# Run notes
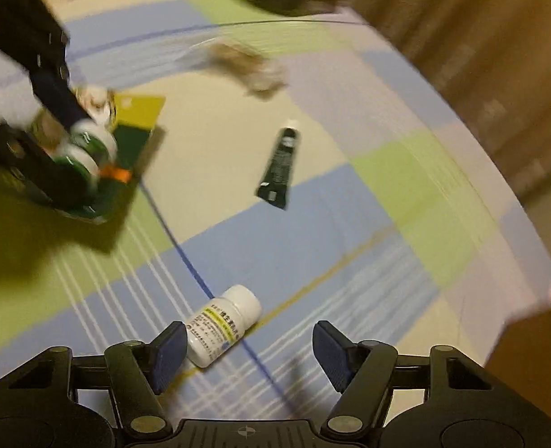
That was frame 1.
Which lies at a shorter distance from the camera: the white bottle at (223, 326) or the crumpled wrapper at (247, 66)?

the white bottle

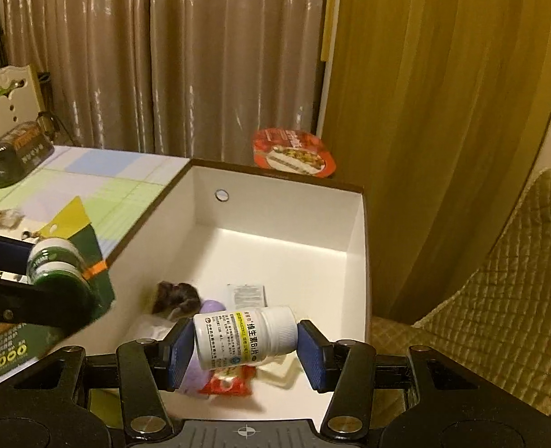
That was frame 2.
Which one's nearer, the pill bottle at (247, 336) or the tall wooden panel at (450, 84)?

the pill bottle

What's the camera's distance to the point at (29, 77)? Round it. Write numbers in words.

one hundred six centimetres

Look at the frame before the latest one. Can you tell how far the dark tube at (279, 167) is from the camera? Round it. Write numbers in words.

twenty-five centimetres

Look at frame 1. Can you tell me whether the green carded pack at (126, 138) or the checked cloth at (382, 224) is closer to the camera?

the green carded pack

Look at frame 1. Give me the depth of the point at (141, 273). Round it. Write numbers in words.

eighteen centimetres

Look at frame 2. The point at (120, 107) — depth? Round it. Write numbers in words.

one hundred fifty centimetres

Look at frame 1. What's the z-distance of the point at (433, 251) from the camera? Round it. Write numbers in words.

twenty-nine centimetres

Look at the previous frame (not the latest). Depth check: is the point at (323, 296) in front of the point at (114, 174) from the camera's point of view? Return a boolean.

false

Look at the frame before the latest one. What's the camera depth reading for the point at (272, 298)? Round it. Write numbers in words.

twenty-one centimetres

